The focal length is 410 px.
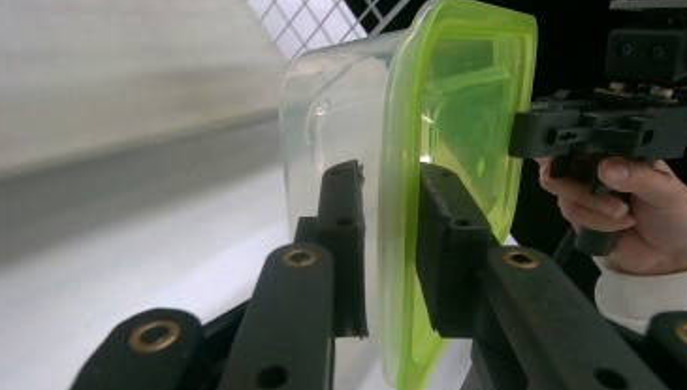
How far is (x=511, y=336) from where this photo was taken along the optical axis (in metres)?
0.064

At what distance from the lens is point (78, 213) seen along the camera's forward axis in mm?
229

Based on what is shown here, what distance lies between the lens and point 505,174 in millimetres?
214

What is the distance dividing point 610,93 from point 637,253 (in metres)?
0.120

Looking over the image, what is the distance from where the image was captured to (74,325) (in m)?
0.202

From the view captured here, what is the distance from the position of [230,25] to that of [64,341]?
0.942 feet

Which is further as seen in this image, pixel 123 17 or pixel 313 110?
pixel 123 17

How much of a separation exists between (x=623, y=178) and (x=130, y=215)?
29.0 cm

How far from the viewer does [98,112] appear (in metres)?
0.252

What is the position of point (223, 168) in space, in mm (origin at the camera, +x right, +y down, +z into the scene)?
(-89, -19, 309)

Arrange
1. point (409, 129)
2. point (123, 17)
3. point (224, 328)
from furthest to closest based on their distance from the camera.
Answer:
point (123, 17) → point (409, 129) → point (224, 328)

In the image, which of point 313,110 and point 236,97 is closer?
point 313,110

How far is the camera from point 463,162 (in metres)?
0.200

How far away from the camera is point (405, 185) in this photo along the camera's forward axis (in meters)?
0.100

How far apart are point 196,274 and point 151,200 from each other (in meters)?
0.055

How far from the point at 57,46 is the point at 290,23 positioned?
0.232 m

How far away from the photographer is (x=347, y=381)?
0.925ft

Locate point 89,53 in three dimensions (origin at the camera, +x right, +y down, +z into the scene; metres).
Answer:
(-0.162, -0.090, 0.268)

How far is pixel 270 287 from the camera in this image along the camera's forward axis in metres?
0.068

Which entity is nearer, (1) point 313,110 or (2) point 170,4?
(1) point 313,110

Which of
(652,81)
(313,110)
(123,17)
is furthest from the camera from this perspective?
(123,17)

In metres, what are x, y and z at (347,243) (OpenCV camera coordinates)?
(0.001, 0.010, 0.083)

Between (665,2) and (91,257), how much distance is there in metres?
0.355
